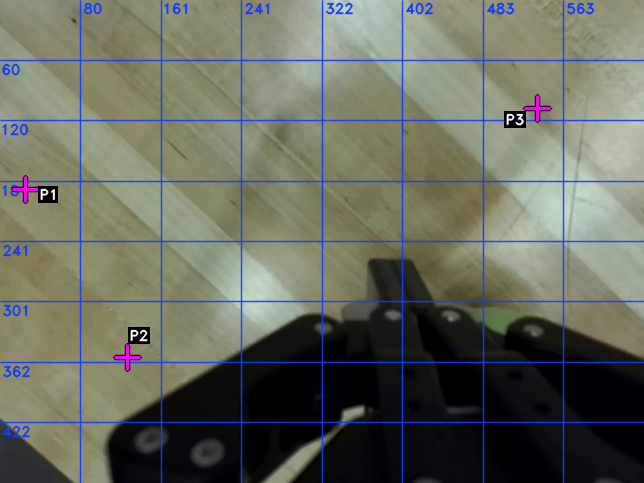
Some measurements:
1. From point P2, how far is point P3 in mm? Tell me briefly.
243 mm or so.
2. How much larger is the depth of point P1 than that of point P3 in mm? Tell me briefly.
Around 51 mm, I think.
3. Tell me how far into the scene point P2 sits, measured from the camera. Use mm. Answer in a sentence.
The depth is 276 mm.
